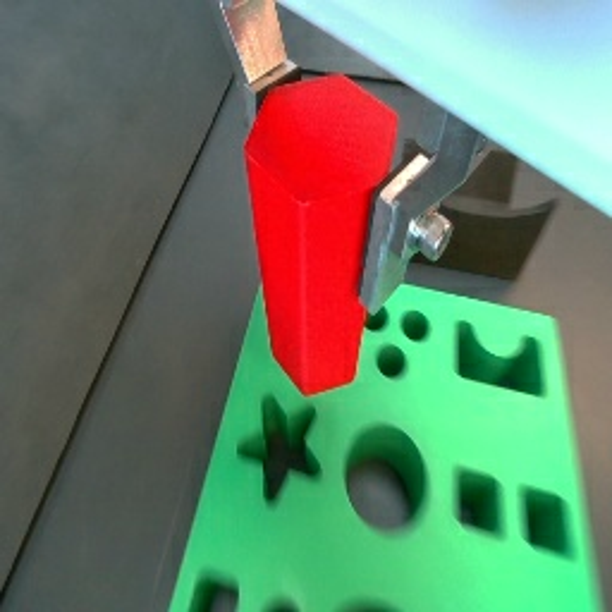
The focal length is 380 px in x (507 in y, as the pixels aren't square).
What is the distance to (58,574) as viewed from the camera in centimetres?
25.6

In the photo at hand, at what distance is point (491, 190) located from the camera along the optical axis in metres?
0.401

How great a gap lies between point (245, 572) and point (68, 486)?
0.536 ft

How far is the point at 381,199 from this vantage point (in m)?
0.106

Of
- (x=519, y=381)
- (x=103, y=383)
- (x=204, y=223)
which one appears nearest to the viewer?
(x=519, y=381)

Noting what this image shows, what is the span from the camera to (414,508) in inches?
10.04

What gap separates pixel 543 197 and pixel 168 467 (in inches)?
17.08

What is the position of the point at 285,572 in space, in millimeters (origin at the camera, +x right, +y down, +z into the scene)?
(-7, 112, 211)

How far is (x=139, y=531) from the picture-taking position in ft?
0.878

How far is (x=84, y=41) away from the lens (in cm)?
35.5

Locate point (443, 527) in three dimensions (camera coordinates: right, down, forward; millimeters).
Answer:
(85, 97, 220)

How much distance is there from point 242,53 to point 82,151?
0.284 m

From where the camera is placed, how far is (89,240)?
1.094 ft

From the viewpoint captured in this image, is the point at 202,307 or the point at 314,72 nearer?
the point at 202,307

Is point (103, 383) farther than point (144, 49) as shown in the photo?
No

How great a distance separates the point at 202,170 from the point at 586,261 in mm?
419

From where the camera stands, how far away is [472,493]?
0.822 feet

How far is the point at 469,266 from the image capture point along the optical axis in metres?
0.360

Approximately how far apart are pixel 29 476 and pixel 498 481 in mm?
323

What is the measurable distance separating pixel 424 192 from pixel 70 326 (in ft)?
1.005

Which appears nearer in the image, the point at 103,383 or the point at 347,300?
the point at 347,300

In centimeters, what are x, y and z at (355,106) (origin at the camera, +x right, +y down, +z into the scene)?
(1.9, -5.1, 12.4)

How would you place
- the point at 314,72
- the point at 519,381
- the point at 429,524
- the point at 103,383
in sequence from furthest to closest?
the point at 314,72, the point at 103,383, the point at 519,381, the point at 429,524
